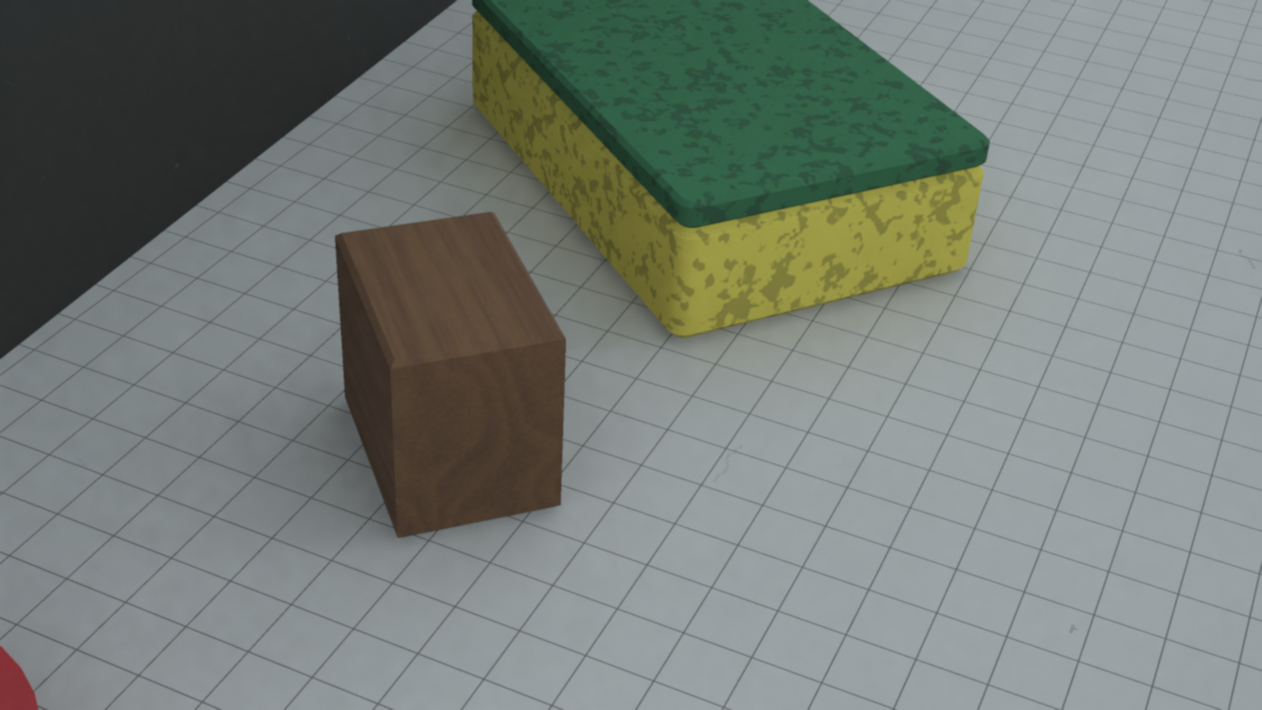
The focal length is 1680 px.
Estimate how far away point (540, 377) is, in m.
0.27
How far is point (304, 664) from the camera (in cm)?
26.1
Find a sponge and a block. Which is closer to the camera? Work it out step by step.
Sponge: at (730, 150), depth ≈ 33.4 cm
Block: at (451, 371), depth ≈ 26.7 cm
Compare the depths: 26.7 < 33.4
Answer: block
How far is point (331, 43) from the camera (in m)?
0.41
